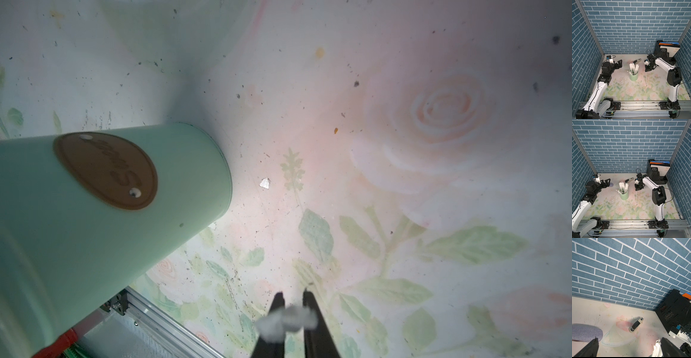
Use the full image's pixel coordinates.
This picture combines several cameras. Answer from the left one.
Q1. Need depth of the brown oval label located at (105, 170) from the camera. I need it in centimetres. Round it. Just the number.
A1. 12

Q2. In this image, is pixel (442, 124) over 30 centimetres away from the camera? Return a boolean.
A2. False

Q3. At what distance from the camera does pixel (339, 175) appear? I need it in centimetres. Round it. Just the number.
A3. 16

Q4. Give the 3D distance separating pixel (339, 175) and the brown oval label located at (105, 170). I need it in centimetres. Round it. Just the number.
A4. 15

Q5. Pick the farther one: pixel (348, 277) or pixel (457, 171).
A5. pixel (348, 277)

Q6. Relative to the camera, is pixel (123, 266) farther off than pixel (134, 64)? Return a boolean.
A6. False

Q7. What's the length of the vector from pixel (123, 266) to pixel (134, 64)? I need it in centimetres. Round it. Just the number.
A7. 19

